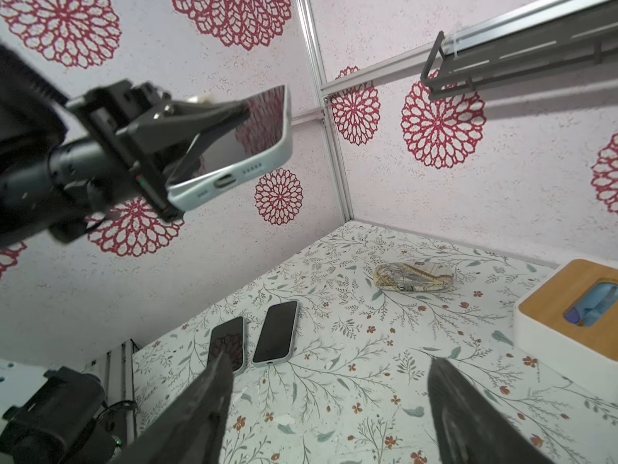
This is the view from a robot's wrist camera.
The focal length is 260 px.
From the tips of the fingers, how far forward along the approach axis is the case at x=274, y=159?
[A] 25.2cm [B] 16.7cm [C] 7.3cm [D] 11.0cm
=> [C] 7.3cm
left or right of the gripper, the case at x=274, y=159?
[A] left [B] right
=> [A] left
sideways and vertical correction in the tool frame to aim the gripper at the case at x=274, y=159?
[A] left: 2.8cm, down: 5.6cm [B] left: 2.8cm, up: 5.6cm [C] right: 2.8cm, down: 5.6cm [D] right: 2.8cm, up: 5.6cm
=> [B] left: 2.8cm, up: 5.6cm
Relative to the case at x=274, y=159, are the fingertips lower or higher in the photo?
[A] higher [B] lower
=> [B] lower
